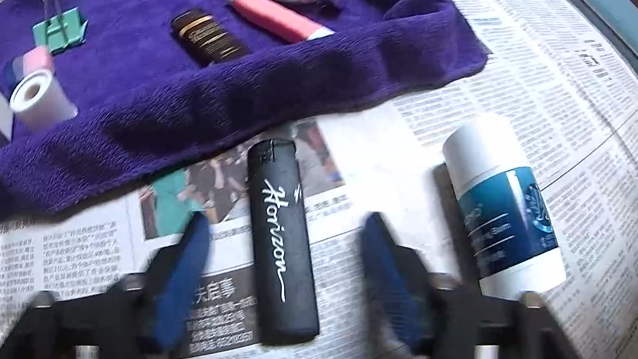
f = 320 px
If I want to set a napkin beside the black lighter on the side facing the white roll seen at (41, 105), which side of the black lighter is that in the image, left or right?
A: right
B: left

B

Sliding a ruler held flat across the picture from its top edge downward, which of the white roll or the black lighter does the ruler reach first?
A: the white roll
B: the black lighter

A

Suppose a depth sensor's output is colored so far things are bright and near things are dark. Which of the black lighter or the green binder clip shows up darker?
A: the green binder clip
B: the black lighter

B

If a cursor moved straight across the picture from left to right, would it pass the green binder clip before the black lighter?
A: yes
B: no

A

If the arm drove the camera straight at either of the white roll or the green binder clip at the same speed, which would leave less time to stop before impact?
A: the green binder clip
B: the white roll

B

